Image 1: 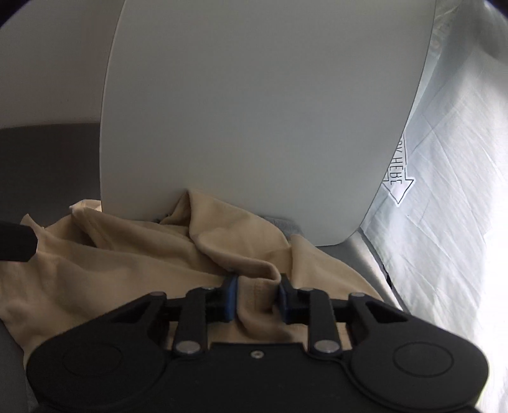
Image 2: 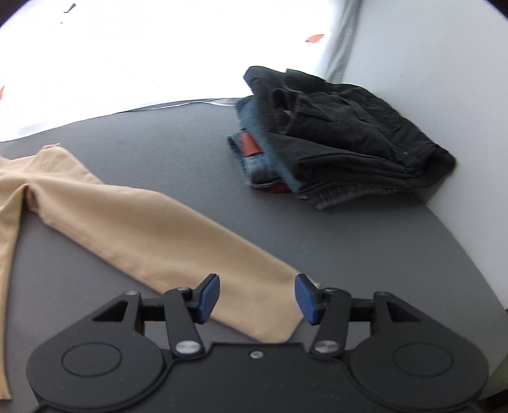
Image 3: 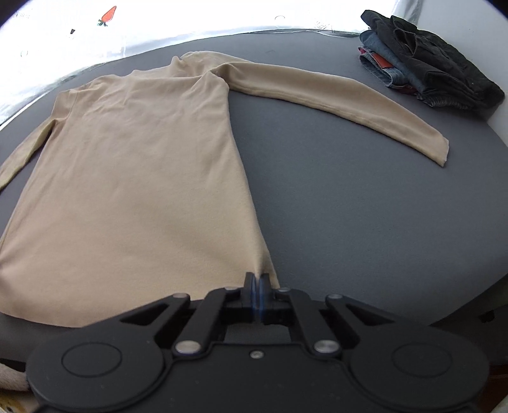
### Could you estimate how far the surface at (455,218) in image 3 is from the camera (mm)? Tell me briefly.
229 millimeters.

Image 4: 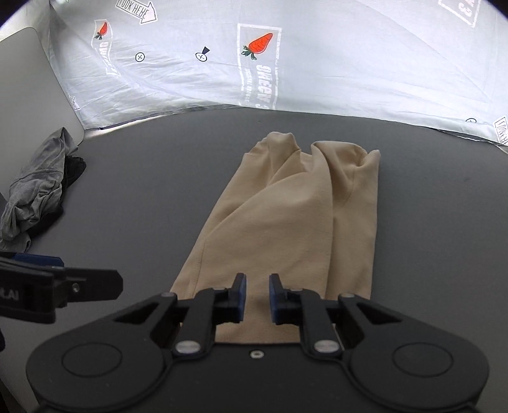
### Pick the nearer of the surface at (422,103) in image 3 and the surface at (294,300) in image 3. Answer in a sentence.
It's the surface at (294,300) in image 3.

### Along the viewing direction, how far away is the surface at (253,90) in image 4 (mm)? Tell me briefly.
Somewhere near 442 millimeters.

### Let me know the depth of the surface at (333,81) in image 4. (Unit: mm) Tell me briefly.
395 millimeters from the camera.

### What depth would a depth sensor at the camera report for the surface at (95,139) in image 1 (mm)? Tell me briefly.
Around 237 millimeters.

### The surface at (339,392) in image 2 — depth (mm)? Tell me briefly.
Estimated at 39 millimeters.

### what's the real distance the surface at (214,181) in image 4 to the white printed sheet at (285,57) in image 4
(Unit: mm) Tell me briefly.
282 millimeters

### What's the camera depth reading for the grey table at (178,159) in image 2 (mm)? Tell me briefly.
361 millimeters, roughly.

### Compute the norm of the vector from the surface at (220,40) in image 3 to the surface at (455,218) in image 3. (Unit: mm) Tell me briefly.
~648 millimeters

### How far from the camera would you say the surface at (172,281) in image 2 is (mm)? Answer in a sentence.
It's about 207 millimeters away.

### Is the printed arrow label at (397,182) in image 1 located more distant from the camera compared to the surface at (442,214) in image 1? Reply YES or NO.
YES

